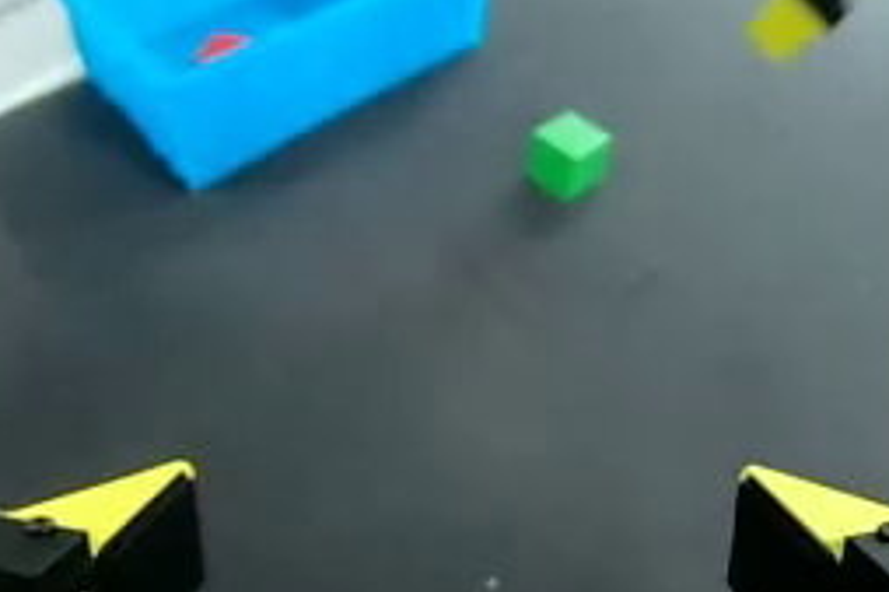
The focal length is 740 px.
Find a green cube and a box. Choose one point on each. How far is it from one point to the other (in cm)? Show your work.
Green cube: at (572, 159), depth: about 36.4 cm
Box: at (309, 50), depth: about 37.5 cm
Difference in the image plane: about 14.6 cm
Depth difference = 37.5 - 36.4 = 1.1 cm
Straight-line distance = sqrt(difference in the image plane^2 + depth difference^2) = sqrt(14.6^2 + 1.1^2) = 14.6 cm
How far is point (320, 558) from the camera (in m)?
0.241
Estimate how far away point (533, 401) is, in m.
0.296
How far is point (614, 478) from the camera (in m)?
0.272
